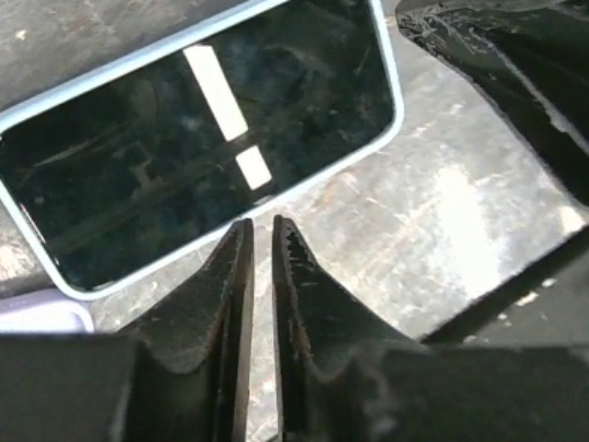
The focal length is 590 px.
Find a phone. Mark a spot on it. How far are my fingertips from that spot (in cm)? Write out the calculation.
Where the fingertips would meet: pixel (262, 234), depth ≈ 14.9 cm
Phone: pixel (128, 166), depth ≈ 20.5 cm
Forward = object depth − fingertip depth = 20.5 − 14.9 = 5.6 cm
Right of the fingertips ≈ -4.7 cm
Down from the fingertips ≈ -1.7 cm
Straight-line distance = √(forward² + right² + down²) = √(5.6² + (-4.7)² + (-1.7)²) = 7.5 cm
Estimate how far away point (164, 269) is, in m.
0.235
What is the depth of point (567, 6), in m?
0.112
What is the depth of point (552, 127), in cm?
14.8
